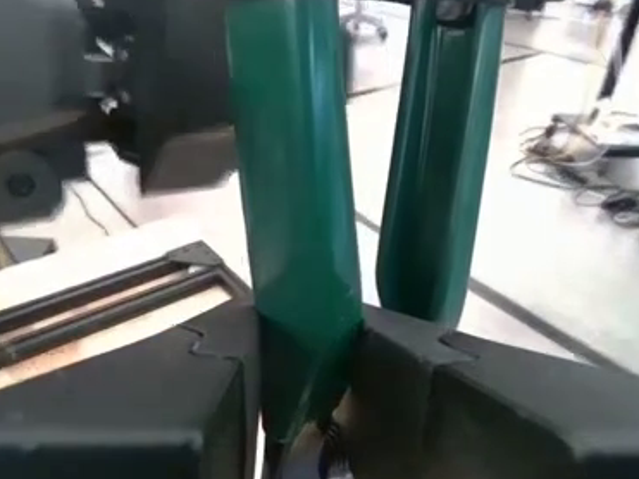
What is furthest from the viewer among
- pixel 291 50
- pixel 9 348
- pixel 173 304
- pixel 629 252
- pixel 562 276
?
pixel 629 252

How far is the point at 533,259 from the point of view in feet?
8.272

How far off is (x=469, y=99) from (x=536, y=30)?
6.425m

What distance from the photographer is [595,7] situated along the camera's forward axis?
18.822 ft

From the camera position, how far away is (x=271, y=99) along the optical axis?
7.7 centimetres

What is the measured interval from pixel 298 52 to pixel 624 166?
3.600 meters

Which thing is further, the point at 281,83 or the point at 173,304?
the point at 173,304

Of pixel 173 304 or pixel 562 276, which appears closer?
pixel 173 304

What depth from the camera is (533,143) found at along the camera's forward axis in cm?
358.7

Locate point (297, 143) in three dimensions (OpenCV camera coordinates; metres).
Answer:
(-0.003, -0.013, 0.078)

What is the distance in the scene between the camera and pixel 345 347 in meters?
0.086

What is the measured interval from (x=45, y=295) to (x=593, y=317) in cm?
206.3

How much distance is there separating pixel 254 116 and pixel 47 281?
689mm

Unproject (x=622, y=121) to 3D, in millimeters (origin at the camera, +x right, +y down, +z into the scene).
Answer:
(1720, -681, 3448)

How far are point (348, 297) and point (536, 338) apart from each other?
2.156m

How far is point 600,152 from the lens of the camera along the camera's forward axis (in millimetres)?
3322

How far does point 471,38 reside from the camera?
0.309ft

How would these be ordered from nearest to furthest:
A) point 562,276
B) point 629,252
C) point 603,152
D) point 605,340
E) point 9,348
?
1. point 9,348
2. point 605,340
3. point 562,276
4. point 629,252
5. point 603,152

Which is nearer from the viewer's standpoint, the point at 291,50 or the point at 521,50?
the point at 291,50

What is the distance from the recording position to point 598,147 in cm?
335.3

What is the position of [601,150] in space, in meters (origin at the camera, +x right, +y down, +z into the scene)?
(1.545, -0.494, 3.317)

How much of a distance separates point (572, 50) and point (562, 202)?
281.1cm

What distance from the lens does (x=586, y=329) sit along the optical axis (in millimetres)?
2143
